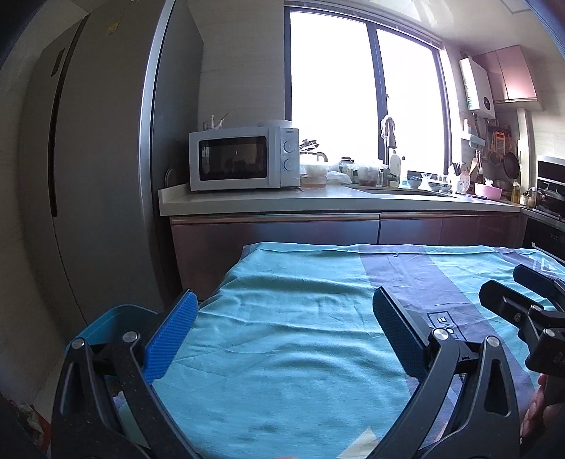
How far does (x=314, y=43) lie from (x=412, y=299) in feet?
5.301

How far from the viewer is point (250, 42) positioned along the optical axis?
0.959m

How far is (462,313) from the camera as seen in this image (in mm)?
221

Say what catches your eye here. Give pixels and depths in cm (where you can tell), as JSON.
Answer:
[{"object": "counter", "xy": [318, 203], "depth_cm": 70.2}, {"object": "blue bin", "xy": [106, 323]}, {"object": "white microwave", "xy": [244, 159], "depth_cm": 82.3}, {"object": "tall grey fridge", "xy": [99, 177]}]

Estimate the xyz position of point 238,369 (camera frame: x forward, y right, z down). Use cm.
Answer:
(17.6, -4.5, 13.7)

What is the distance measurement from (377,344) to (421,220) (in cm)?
73.2

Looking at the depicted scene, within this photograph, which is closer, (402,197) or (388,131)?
(402,197)

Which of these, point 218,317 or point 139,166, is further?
point 139,166

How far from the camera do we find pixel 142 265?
1.921 ft

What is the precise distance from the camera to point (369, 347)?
20.0cm

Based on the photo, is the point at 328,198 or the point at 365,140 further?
the point at 365,140

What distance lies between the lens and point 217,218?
672mm

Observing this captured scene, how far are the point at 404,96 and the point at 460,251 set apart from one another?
1.449m

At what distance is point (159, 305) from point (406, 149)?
5.841 ft

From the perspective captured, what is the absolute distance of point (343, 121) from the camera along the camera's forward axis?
4.196 feet

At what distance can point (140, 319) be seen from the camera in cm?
31.4

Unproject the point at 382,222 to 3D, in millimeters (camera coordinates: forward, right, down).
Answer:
(735, 353, -21)

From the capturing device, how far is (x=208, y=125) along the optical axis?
3.074 ft
